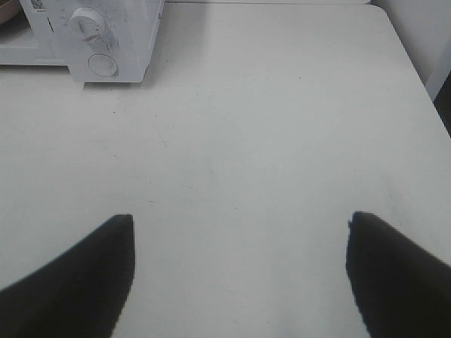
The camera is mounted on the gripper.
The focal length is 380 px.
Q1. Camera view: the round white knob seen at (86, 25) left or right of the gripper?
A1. Left

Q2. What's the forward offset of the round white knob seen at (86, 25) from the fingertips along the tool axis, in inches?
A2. 13.8 in

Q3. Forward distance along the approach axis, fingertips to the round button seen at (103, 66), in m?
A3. 0.397 m

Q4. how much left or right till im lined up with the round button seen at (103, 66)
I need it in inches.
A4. Left: 6.8 in

